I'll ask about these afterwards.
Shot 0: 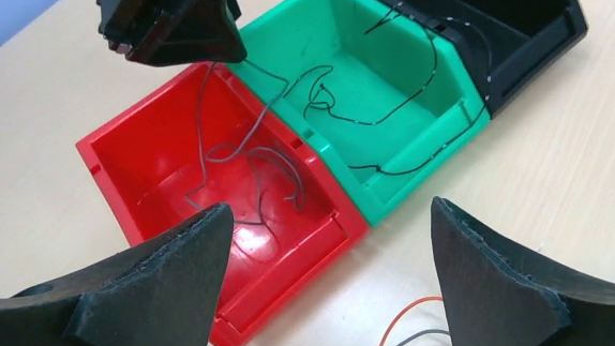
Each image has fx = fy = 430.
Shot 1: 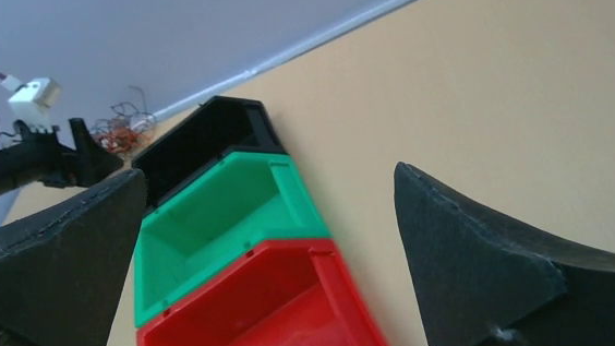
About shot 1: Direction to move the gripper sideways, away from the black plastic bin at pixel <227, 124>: right.
